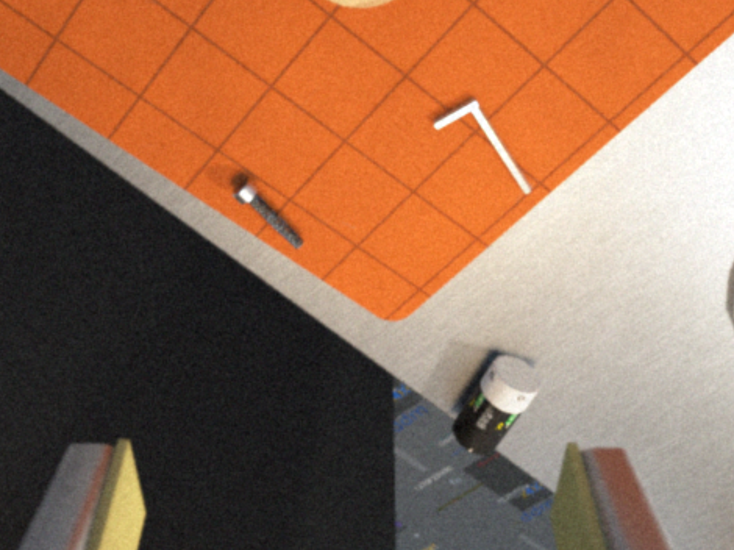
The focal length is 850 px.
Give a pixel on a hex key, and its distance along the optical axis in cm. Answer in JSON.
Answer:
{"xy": [491, 135], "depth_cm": 35.9}

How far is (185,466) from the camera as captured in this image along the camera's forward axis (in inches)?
31.27

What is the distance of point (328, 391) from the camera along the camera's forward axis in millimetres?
1033

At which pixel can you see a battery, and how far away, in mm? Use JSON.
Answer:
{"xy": [495, 405], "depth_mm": 430}

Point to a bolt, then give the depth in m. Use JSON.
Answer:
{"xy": [250, 196], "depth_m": 0.371}

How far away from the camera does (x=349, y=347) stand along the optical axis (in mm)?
1125

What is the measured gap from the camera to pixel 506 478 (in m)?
1.679

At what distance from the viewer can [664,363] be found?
444mm

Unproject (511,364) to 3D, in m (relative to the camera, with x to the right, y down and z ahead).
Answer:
(0.074, 0.046, 0.436)

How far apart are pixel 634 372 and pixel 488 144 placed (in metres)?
0.161

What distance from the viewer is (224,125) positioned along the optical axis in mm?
362

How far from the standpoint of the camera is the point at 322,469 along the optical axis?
0.939 meters

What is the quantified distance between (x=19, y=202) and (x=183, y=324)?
20.8cm

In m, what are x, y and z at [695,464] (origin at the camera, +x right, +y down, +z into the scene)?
(0.187, 0.108, 0.491)

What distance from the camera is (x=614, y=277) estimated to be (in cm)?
41.0
